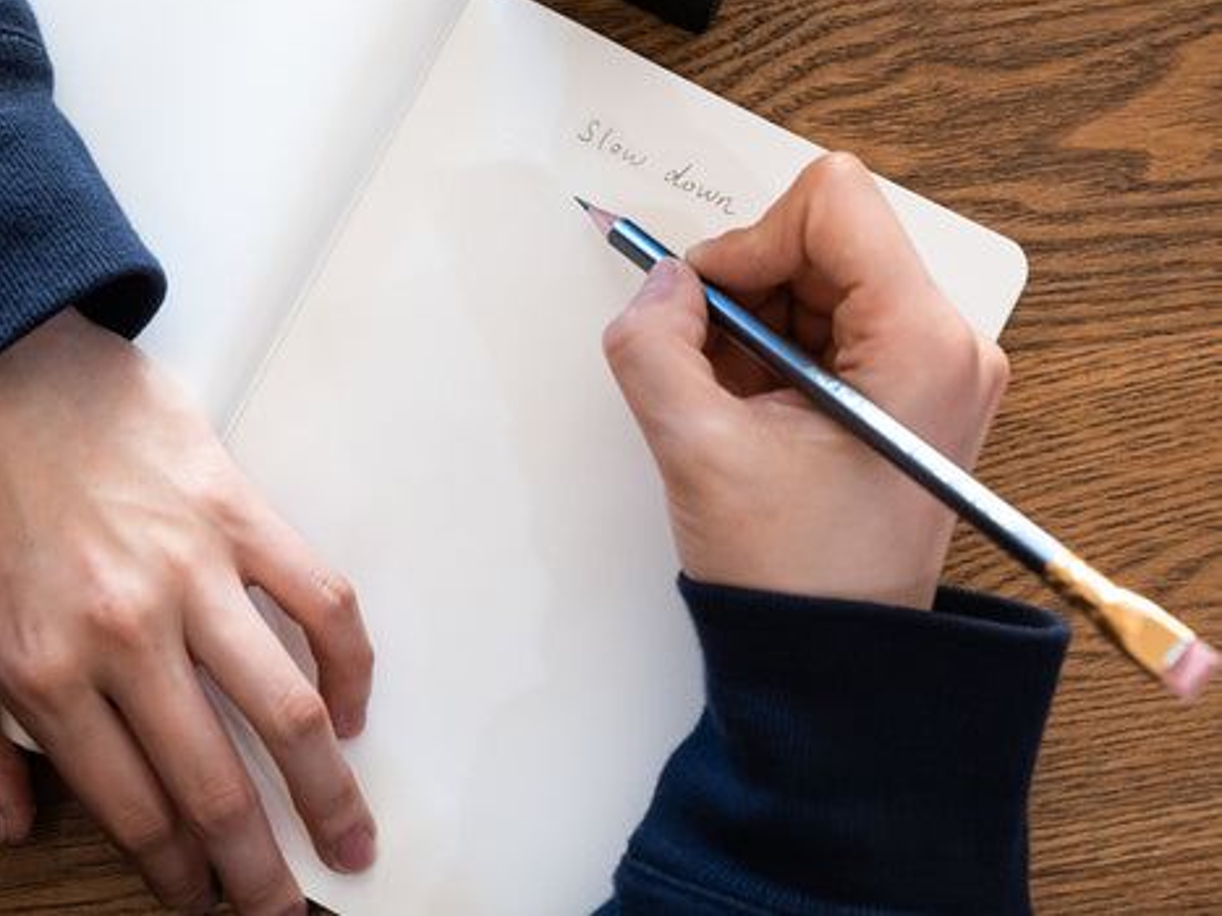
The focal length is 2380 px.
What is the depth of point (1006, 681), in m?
0.580
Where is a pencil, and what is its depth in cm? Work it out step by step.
Location: (951, 482)
Endpoints: (579, 200), (1207, 676)
Span in the image = √((1207 - 579)² + (676 - 200)²) = 788 px
Actual span ≈ 18.5 cm
Depth = focal length × actual span / span in the image = 2380 × 18.5 / 788 = 55.9 cm
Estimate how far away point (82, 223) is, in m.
0.593
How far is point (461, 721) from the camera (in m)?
0.612
